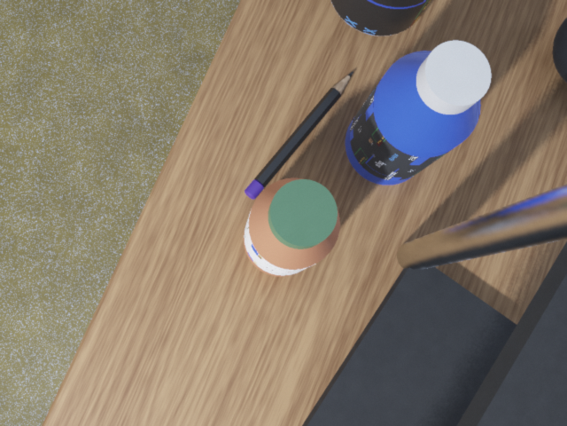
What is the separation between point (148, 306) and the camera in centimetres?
37.6

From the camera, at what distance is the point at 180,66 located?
1.25 meters

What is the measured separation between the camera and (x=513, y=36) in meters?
0.43

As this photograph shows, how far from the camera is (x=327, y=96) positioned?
398 millimetres

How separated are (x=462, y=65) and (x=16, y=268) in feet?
3.45

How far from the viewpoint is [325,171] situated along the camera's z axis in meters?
0.40

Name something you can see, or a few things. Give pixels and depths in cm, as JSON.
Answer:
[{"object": "pencil", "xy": [296, 139], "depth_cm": 39.2}]

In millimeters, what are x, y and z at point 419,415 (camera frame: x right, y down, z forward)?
(78, 116, 370)

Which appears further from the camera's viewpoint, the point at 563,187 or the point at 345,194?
the point at 345,194

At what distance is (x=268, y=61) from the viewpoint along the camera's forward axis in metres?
0.41

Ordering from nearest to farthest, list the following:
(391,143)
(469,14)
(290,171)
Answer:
(391,143)
(290,171)
(469,14)

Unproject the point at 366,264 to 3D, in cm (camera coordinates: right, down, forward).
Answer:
(5.0, 3.1, 39.3)

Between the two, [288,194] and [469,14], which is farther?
[469,14]

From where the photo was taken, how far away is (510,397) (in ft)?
0.60

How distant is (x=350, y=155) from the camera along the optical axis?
39.5 cm

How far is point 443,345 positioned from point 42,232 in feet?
3.14

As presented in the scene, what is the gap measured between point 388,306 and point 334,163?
0.09 meters

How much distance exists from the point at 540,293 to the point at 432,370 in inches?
7.44
